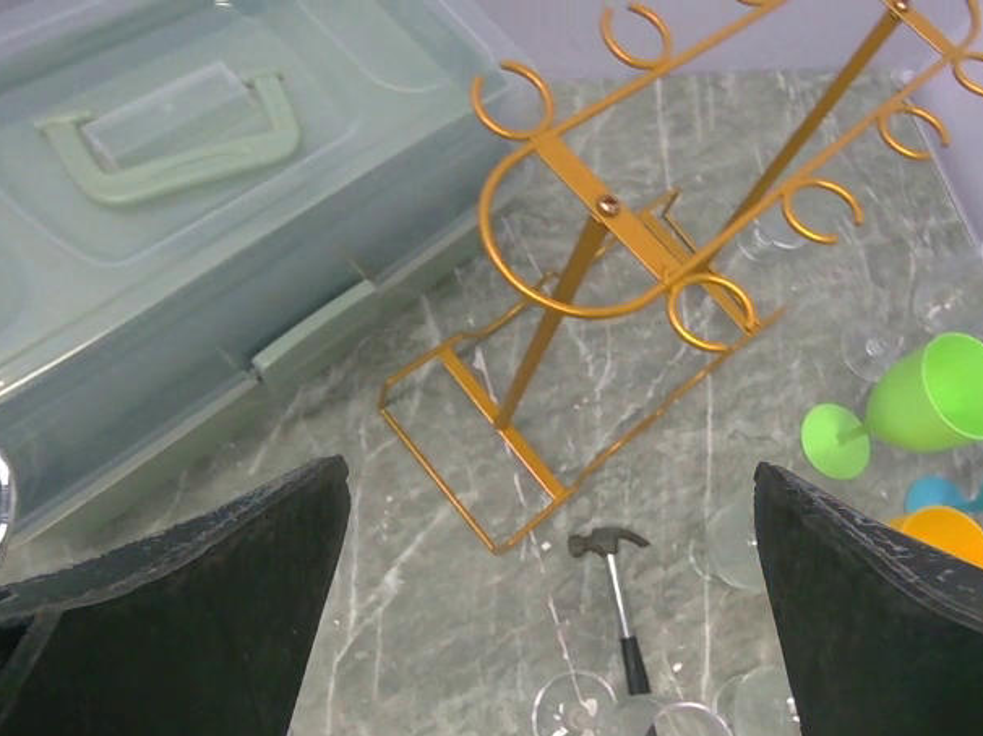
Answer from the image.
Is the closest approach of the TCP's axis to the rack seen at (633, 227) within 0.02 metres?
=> Nope
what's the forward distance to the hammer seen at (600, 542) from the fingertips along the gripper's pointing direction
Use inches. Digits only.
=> 7.2
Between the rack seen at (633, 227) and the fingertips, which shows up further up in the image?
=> The rack seen at (633, 227)
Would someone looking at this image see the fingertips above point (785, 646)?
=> Yep
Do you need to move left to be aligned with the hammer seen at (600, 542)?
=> Nope
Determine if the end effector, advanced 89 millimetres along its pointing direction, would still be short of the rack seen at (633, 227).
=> Yep
